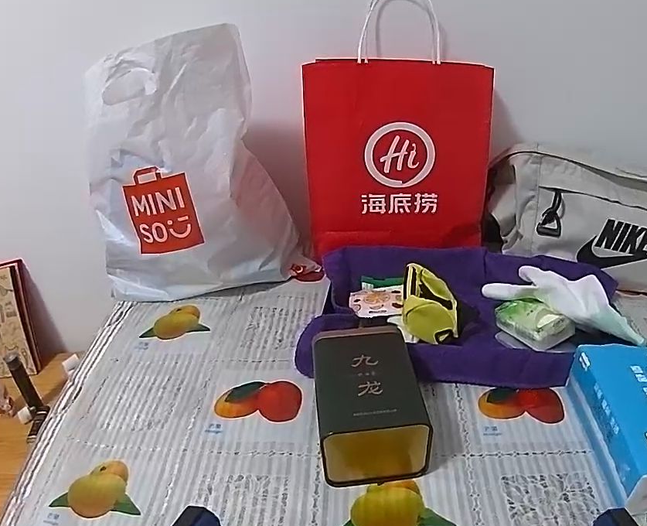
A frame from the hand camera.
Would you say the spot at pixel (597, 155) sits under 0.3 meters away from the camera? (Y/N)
N

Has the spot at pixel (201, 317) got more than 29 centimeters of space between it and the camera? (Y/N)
Y

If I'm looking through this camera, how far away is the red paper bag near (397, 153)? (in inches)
The depth is 22.7 inches.

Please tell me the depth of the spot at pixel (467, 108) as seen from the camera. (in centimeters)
54.8 centimeters.

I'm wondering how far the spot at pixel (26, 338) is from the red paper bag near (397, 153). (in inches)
Close to 28.4 inches.

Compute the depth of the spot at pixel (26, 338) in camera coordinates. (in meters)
It's about 0.768 meters away.

